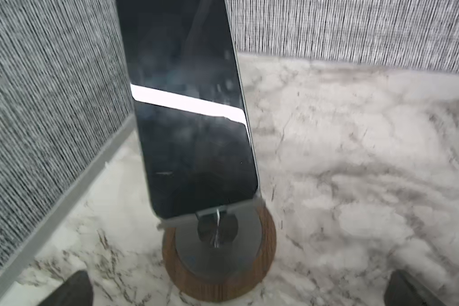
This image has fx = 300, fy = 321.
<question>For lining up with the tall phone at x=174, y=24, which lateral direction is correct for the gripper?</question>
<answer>Left</answer>
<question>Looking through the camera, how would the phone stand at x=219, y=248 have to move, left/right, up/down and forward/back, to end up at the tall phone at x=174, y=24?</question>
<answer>Left by 2.6 cm, up by 15.3 cm, back by 4.2 cm</answer>
